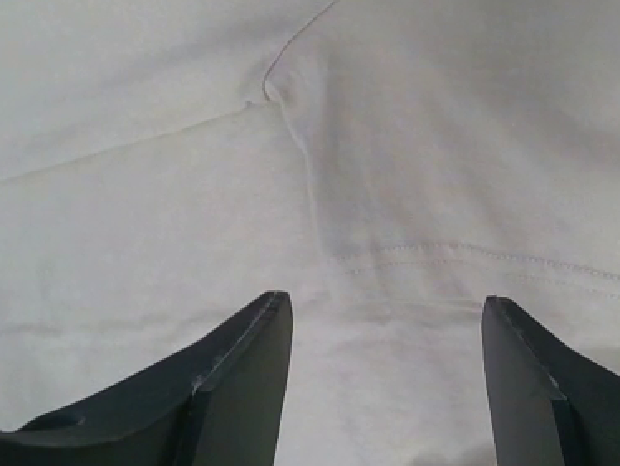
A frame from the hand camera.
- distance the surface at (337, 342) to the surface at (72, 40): 17.3 cm
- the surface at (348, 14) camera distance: 21.9 cm
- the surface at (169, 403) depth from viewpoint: 8.4 cm
